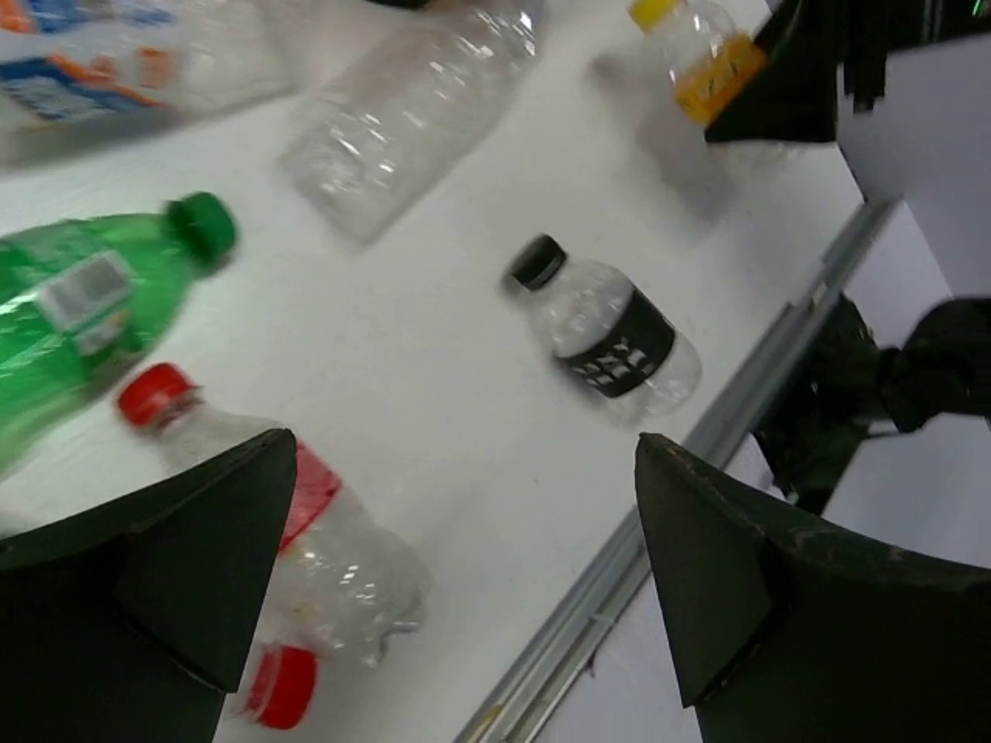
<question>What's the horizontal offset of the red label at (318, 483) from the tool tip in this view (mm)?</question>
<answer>left 65mm</answer>
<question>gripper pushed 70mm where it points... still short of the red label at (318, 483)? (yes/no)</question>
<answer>no</answer>
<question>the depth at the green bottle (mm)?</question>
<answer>217mm</answer>
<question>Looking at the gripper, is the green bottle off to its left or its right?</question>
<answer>left</answer>
